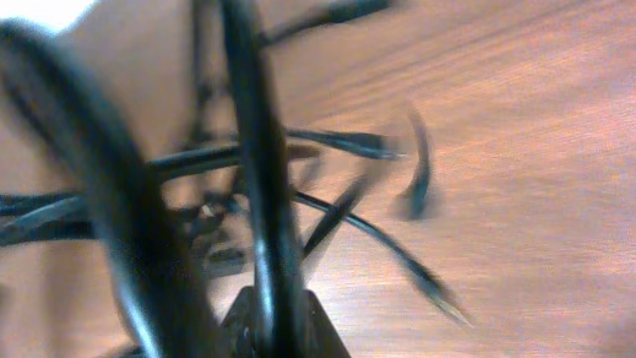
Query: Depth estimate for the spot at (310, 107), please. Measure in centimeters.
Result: 44.1 cm
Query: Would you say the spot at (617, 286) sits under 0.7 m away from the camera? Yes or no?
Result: yes
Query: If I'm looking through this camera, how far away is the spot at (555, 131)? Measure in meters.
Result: 0.314 m
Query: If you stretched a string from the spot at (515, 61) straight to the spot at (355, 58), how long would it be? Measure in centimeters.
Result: 14.8 cm
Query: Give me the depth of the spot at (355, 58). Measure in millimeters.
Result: 410 mm
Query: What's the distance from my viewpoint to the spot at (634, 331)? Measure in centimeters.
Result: 28.9 cm
